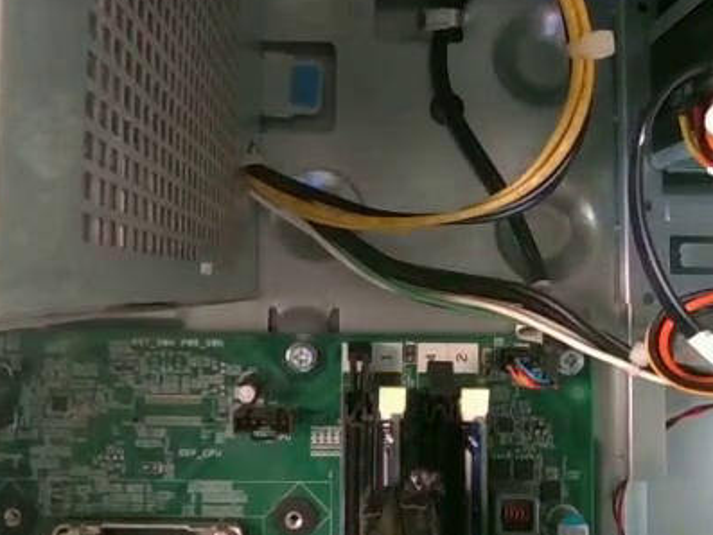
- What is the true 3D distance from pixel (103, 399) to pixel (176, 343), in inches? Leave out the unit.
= 1.0
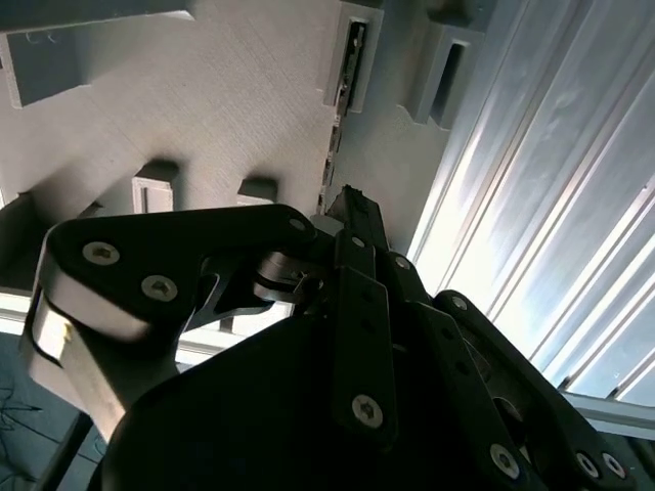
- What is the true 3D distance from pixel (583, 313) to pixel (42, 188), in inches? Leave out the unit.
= 12.1
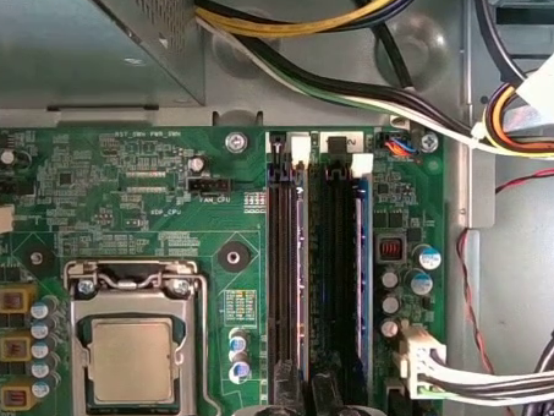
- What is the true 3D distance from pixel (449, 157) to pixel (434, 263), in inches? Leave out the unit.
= 1.7
